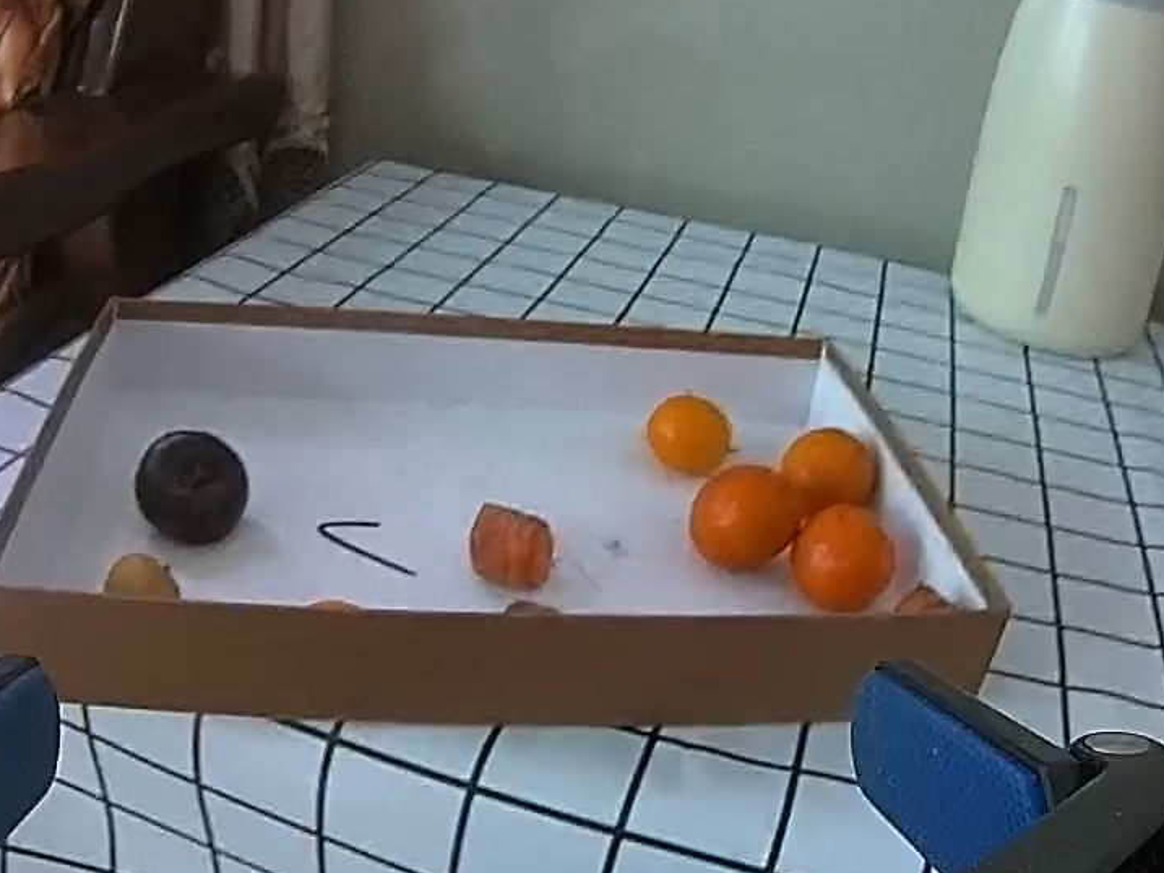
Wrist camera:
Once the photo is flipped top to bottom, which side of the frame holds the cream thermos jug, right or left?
Right
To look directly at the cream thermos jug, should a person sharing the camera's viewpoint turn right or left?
Right
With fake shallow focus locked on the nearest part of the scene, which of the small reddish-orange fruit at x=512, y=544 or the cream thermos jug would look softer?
The cream thermos jug
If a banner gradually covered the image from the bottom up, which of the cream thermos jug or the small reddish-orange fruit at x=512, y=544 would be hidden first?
The small reddish-orange fruit
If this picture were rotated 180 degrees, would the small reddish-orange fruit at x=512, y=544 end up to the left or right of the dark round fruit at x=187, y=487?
Left
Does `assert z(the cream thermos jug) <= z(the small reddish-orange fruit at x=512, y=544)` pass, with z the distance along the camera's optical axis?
No
